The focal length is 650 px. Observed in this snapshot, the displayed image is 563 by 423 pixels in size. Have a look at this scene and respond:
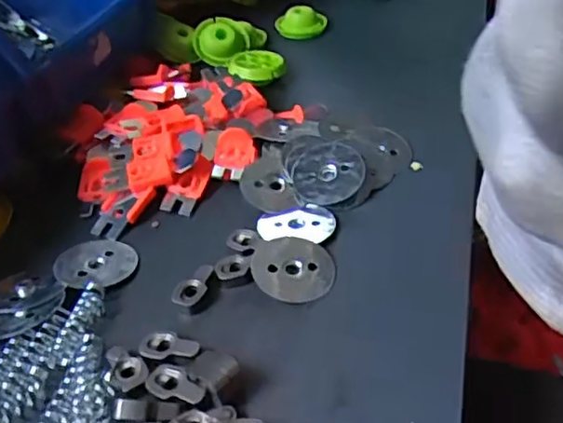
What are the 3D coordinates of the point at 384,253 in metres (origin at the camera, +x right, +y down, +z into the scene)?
(0.061, 0.025, 0.379)

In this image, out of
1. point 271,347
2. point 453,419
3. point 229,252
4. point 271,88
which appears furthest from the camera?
point 271,88

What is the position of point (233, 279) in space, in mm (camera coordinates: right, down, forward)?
(-27, 37, 359)

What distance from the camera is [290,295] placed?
0.350 meters

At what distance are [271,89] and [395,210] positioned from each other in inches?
6.93

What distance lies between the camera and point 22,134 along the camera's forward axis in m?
0.445

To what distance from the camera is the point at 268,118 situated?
48.7 cm

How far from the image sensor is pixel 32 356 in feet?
1.055

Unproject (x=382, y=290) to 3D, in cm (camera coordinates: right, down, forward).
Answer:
(5.7, 4.4, 35.8)

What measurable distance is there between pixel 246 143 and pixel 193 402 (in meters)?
0.203

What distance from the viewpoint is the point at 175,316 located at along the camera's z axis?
34.8 centimetres

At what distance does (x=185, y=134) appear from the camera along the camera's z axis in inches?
17.85

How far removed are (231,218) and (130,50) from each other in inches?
9.45

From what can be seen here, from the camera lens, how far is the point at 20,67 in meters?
0.413

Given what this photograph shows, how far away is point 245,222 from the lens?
0.392 m

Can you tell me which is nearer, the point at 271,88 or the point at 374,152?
the point at 374,152

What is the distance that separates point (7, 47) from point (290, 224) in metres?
0.210

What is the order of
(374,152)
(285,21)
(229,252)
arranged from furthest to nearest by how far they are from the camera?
(285,21), (374,152), (229,252)

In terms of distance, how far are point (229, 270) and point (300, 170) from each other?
9.2 centimetres

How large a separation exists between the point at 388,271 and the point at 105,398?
168 millimetres

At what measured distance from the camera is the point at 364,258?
374 millimetres

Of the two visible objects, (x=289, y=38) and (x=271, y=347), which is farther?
(x=289, y=38)

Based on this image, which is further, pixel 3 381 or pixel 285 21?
pixel 285 21
